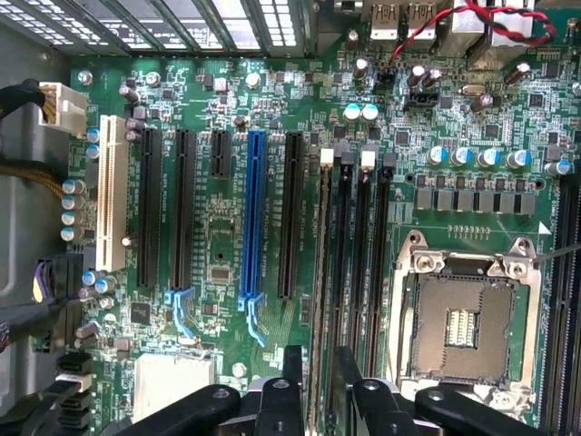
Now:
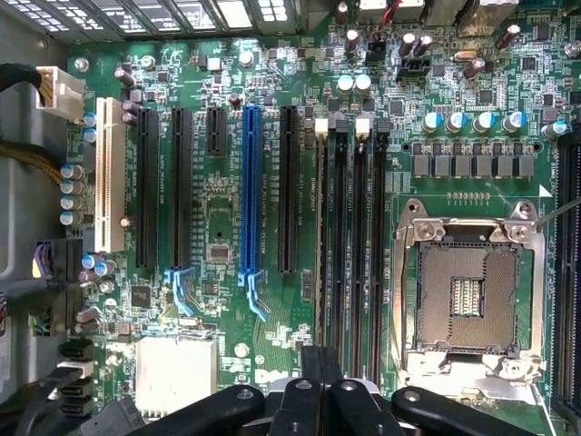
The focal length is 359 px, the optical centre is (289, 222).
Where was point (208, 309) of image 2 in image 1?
[207, 328]
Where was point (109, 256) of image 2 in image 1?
[109, 273]
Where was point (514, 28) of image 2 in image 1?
[523, 67]
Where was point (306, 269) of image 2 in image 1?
[305, 294]
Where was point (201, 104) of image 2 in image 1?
[205, 123]
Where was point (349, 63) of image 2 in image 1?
[356, 90]
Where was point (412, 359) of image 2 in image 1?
[406, 386]
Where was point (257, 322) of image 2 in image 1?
[255, 344]
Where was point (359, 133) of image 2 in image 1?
[364, 166]
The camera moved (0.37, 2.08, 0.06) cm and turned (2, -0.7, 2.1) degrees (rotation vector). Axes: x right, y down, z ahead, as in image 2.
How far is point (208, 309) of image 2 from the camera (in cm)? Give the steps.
Match in image 1: (207, 328)
Lens distortion: small
Corrected for the turn = (207, 328) rotated by (-2, 0.7, -2.1) degrees = (215, 344)
Disparity in y = 344 - 309 = 35 px
Pixels from centre = 344 - 222 = 122 px
Depth = (focal length · move down - pixels from centre · move ahead) / disparity = (359 · 2.08 - 122 · 0.06) / 35 = (746.72 - 7.32) / 35 = 739.4 / 35 = 21.1 cm
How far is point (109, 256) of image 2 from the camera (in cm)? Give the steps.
Match in image 1: (109, 273)
Lens distortion: small
Corrected for the turn = (109, 273) rotated by (-2, 0.7, -2.1) degrees = (116, 292)
Disparity in y = 292 - 256 = 36 px
Pixels from centre = 292 - 222 = 70 px
Depth = (focal length · move down - pixels from centre · move ahead) / disparity = (359 · 2.08 - 70 · 0.06) / 36 = (746.72 - 4.2) / 36 = 742.52 / 36 = 20.6 cm
